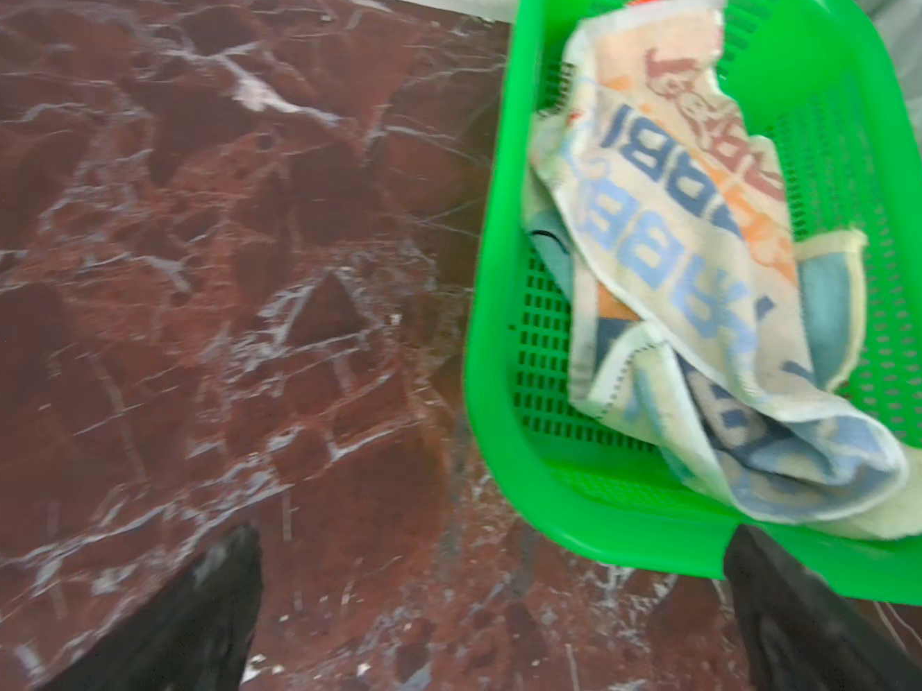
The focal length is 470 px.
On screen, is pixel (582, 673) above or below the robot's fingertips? below
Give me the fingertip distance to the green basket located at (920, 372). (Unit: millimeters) 284
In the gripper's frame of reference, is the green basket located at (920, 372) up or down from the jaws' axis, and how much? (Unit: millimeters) down 69
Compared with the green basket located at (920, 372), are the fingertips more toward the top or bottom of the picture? bottom
